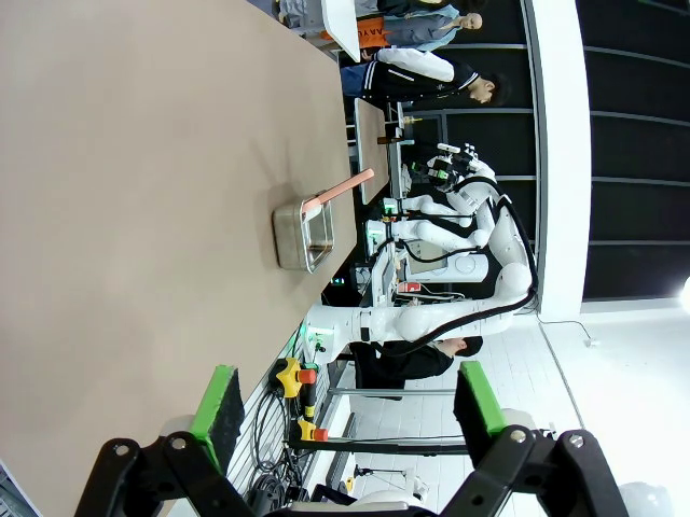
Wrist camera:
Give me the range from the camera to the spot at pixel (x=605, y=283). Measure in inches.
Close to 156.1 inches.

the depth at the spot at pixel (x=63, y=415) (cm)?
I'd say 22.9 centimetres.

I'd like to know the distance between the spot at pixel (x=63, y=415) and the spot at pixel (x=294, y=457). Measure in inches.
roughly 35.6 inches

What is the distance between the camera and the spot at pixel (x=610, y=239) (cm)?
About 378.1 centimetres.

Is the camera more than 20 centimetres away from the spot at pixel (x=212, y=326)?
yes

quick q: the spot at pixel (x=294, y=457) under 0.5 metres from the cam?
no

